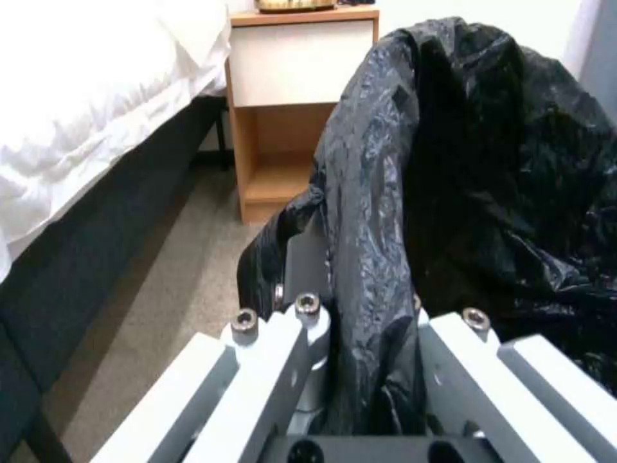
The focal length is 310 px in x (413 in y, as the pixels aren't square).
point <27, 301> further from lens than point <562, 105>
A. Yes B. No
A.
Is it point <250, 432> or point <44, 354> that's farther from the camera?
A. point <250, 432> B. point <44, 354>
B.
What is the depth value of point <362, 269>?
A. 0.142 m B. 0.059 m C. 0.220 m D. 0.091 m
D.
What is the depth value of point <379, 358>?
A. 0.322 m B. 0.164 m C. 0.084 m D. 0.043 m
C.
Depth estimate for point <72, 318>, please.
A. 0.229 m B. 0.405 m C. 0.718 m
B.
